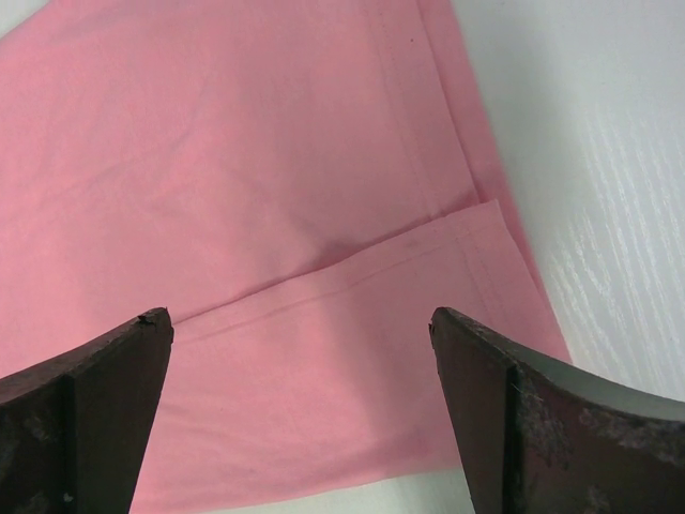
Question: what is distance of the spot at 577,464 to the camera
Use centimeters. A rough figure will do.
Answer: 7 cm.

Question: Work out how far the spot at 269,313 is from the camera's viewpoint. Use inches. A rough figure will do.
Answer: 10 in.

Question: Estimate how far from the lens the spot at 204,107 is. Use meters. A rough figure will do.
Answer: 0.24 m.

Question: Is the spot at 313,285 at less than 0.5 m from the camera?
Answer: Yes.

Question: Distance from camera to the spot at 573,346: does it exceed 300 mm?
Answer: No.

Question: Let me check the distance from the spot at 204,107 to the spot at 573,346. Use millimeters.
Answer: 219 mm.

